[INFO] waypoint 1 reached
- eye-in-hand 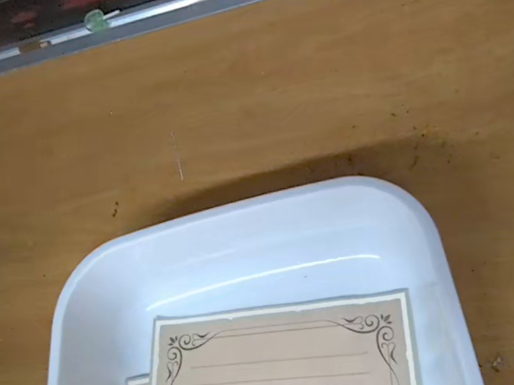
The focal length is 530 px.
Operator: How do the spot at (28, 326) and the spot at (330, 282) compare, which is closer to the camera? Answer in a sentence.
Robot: The spot at (330, 282) is closest.
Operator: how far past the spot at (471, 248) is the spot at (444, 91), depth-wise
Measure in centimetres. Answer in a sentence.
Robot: My estimate is 6.0 cm.
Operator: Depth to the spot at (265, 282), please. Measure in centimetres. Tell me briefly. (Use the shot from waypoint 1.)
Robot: Somewhere near 37.7 cm.
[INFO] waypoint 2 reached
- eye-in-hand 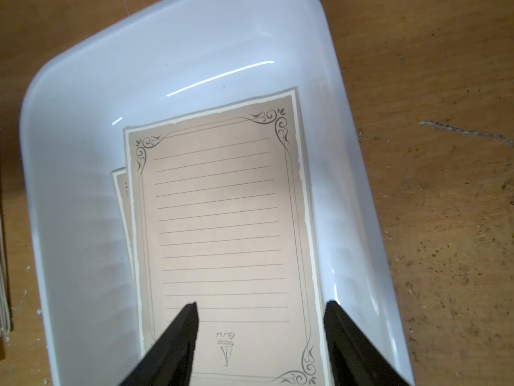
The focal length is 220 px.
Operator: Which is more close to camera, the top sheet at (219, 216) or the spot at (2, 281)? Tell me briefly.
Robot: The top sheet at (219, 216), by the look of it.
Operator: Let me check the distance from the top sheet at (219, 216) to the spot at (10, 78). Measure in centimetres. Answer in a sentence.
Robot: I'd say 33.8 cm.
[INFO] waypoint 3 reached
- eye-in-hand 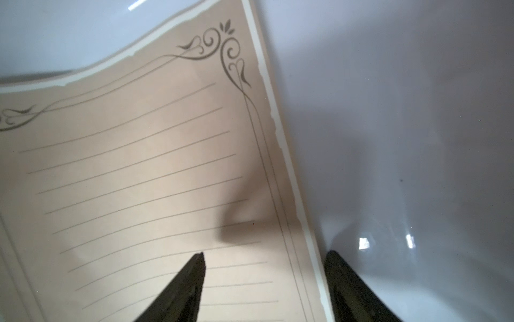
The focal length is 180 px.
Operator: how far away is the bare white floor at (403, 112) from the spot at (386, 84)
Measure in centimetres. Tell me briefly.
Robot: roughly 1.3 cm
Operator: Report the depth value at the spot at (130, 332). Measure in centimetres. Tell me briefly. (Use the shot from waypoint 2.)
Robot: 21.0 cm or so.
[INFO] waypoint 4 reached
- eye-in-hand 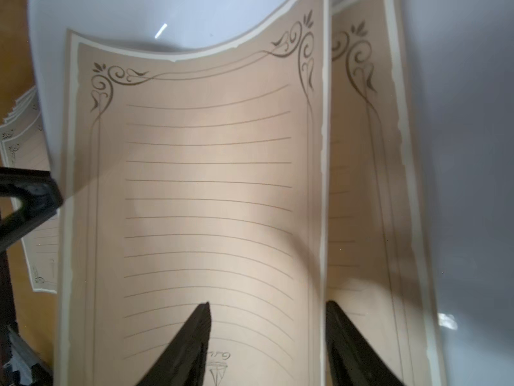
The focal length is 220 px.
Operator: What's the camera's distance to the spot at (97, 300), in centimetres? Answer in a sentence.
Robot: The spot at (97, 300) sits about 12.7 cm away.
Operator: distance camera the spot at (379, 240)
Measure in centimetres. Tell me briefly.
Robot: Roughly 10.3 cm from the viewpoint.
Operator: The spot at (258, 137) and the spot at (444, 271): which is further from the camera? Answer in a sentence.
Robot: The spot at (258, 137) is the farther one.
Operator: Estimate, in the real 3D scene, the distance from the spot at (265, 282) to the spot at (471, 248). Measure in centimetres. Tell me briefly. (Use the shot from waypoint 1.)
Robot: About 14.0 cm, straight-line.
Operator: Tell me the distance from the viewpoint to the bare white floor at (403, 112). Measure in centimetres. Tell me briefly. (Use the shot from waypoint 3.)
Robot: 7.5 cm, roughly.
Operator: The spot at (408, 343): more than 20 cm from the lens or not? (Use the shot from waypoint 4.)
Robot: No.
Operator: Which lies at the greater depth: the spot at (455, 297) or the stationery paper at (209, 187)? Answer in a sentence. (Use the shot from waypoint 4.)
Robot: The stationery paper at (209, 187) is farther.
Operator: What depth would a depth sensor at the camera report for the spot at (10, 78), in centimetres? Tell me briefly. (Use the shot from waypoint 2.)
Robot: Looks like 27.9 cm.
